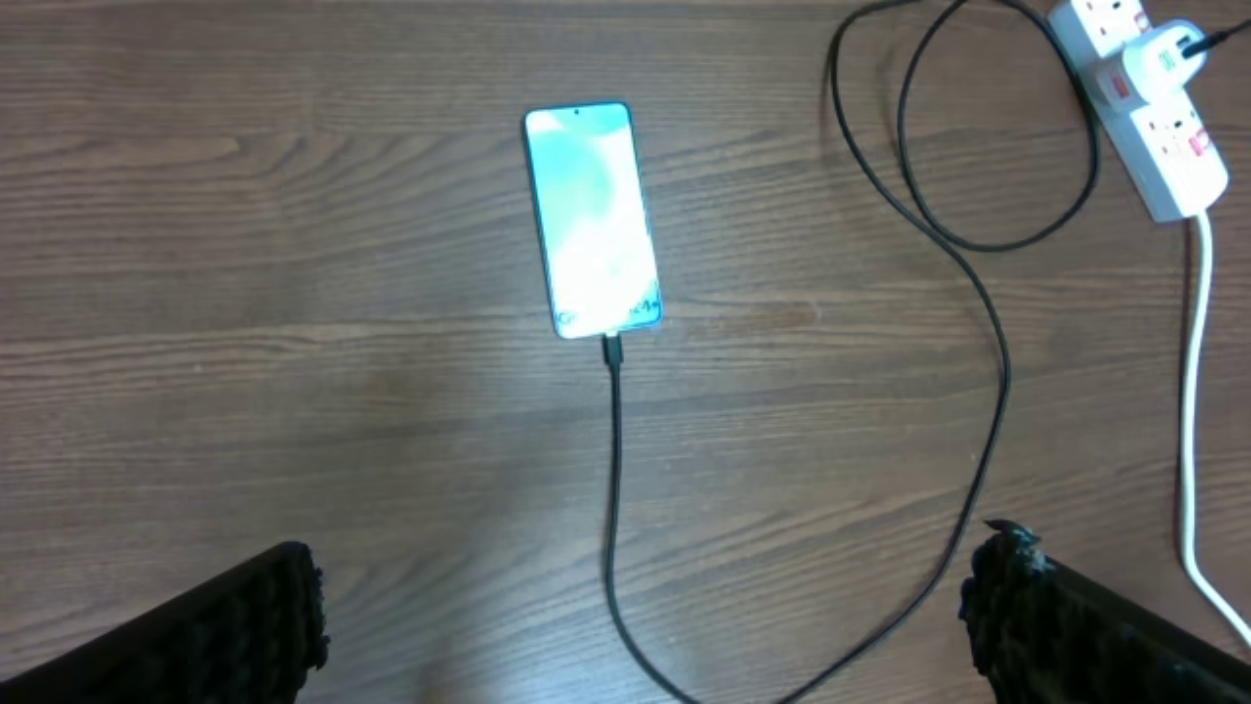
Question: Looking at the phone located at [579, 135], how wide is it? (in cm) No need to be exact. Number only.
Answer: 7

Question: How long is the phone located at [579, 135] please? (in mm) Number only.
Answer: 159

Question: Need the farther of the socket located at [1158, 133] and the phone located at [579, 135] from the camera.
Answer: socket

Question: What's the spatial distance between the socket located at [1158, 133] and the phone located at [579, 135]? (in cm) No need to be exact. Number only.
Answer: 47

